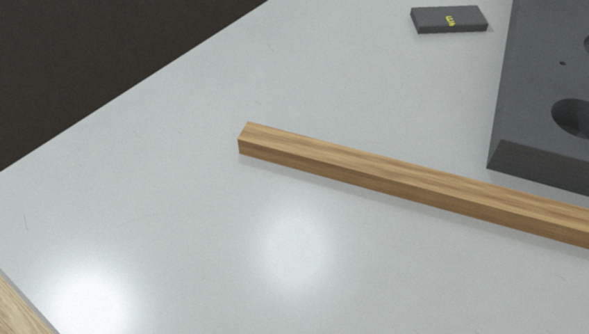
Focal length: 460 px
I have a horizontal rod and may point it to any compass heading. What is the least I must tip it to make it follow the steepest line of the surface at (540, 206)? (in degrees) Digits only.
0
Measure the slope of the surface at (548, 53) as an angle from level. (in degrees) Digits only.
0
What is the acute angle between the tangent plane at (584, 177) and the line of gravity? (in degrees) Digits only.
0
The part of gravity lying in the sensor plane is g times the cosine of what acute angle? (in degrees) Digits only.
50
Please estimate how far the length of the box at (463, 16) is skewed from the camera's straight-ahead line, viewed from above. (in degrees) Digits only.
85
